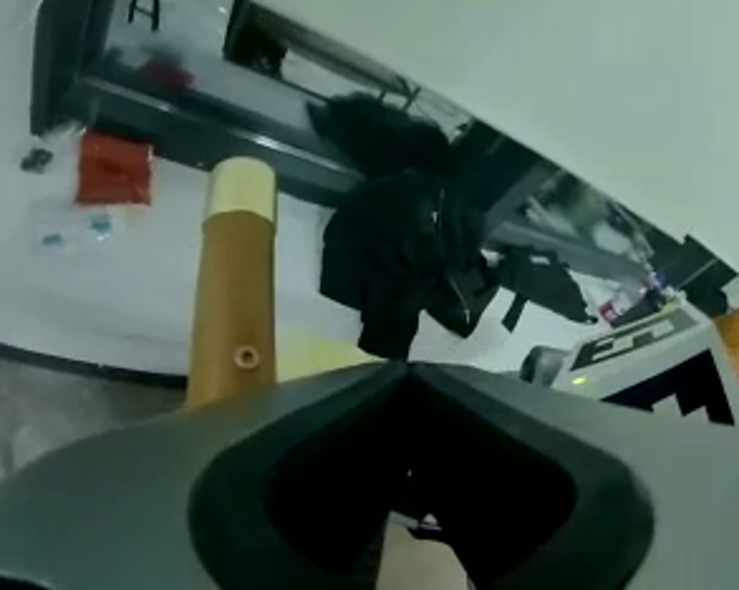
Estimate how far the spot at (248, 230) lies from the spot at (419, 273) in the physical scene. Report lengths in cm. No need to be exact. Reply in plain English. The segment joining the spot at (419, 273) and the spot at (248, 230) has a length of 59 cm.
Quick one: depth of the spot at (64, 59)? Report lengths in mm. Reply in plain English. From where the picture was taken, the spot at (64, 59) is about 428 mm away.
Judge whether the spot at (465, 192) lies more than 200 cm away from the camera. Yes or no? no
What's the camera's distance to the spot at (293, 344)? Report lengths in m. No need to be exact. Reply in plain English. The depth of the spot at (293, 344) is 0.20 m.
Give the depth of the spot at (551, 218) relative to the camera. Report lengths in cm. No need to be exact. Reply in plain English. The spot at (551, 218) appears at a camera distance of 141 cm.
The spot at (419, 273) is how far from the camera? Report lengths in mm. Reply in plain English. The distance from the camera to the spot at (419, 273) is 710 mm.
